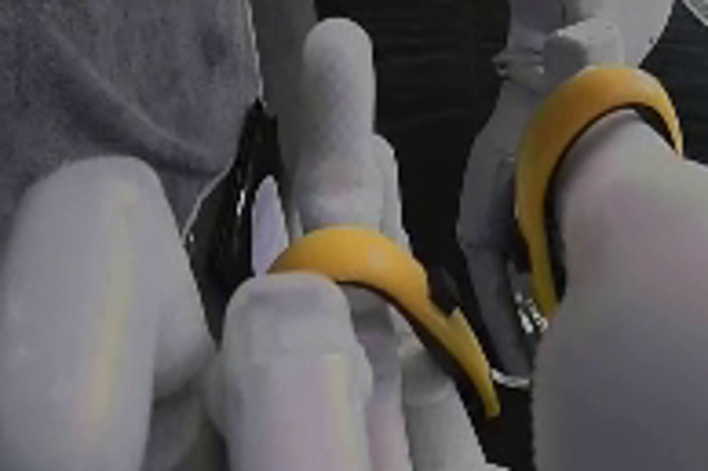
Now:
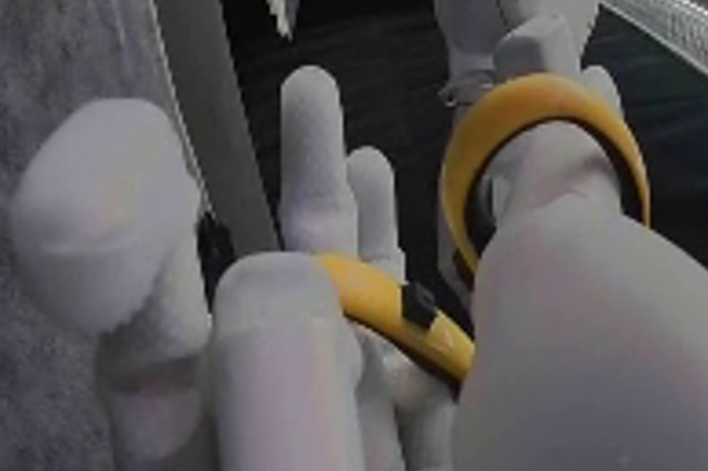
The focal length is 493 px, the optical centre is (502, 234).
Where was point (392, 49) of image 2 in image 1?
out of view
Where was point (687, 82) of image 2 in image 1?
out of view
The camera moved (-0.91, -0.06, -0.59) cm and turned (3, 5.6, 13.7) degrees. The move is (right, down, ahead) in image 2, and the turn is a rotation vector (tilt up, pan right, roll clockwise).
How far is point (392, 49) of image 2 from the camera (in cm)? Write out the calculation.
Same point in image 1: out of view, so can't triangulate
Depth ≈ 216.0 cm
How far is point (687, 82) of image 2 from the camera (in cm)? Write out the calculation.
Same point in image 1: out of view, so can't triangulate
Depth ≈ 203.8 cm
